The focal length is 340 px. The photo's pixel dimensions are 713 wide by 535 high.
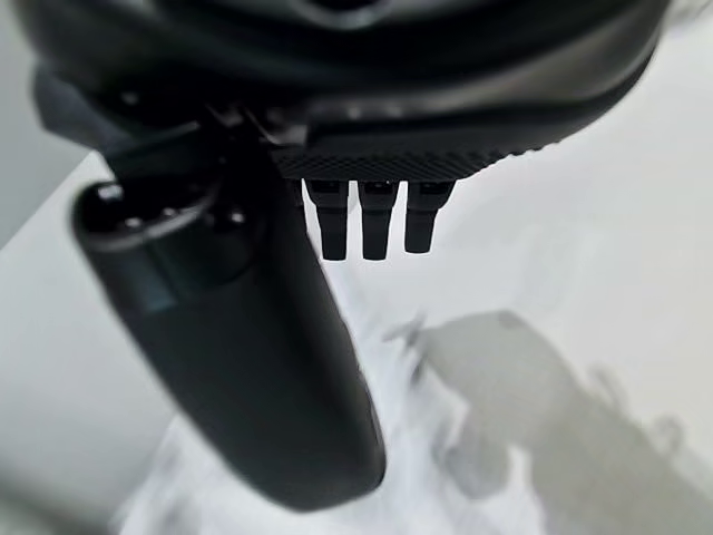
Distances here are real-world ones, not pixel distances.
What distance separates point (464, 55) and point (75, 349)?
581mm

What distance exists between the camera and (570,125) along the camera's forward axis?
0.063 meters

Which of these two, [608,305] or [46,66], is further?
[608,305]

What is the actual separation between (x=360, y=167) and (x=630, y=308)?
0.293 meters

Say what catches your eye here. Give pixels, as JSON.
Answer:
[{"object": "cloth", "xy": [423, 445]}]

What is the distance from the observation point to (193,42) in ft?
0.141

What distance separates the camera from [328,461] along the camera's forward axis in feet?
0.257

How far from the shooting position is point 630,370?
0.811ft

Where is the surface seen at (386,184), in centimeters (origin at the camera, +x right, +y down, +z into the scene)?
(1.1, -3.4, 12.0)

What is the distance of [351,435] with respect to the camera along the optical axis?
0.079m

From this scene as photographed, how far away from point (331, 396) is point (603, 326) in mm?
285

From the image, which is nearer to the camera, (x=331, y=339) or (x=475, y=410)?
(x=331, y=339)

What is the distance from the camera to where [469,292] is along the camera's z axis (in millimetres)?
356

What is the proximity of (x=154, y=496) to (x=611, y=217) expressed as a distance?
61.5 centimetres

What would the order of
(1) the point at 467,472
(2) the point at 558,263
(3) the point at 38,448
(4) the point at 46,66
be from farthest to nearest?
(3) the point at 38,448 > (2) the point at 558,263 > (1) the point at 467,472 > (4) the point at 46,66

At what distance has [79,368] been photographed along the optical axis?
0.453 m

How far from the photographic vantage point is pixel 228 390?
6.1 cm

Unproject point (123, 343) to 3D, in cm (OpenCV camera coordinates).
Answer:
(-33.2, 9.3, 47.9)
